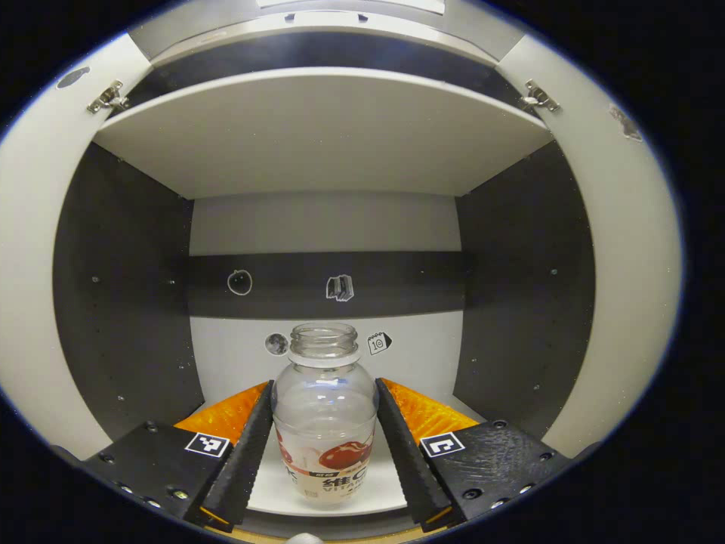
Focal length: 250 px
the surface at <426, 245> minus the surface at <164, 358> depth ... 17 cm
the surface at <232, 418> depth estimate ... 8 cm
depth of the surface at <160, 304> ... 24 cm
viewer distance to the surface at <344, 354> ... 11 cm
